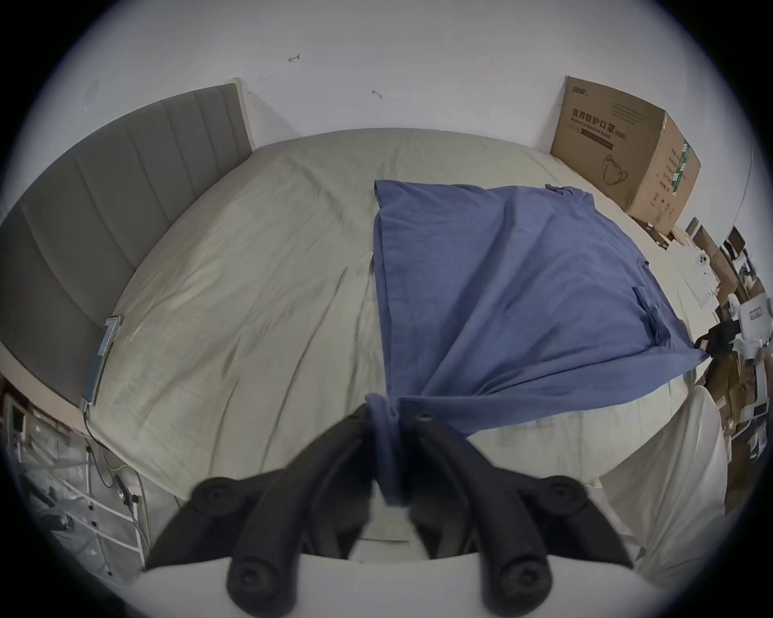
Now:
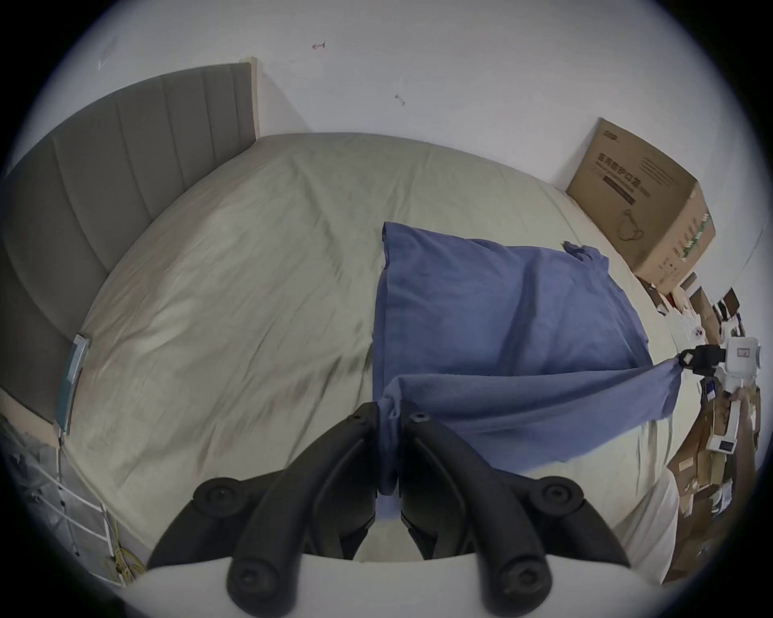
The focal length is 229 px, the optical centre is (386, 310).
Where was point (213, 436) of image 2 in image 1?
[239, 343]
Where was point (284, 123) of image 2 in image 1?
[275, 133]
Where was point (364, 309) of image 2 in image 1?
[366, 236]
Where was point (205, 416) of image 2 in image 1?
[232, 330]
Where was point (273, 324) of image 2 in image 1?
[291, 256]
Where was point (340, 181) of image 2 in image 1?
[334, 165]
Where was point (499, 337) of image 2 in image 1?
[485, 245]
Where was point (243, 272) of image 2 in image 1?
[263, 232]
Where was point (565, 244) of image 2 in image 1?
[546, 186]
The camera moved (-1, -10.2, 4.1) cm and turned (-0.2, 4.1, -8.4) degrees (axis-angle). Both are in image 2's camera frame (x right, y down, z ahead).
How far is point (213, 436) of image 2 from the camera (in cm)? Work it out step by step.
In image 1: (239, 343)
Lens distortion: too large to triangulate
Estimated depth: about 14.5 cm
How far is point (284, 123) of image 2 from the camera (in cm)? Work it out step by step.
In image 1: (275, 133)
Lens distortion: too large to triangulate
Estimated depth: about 68.7 cm
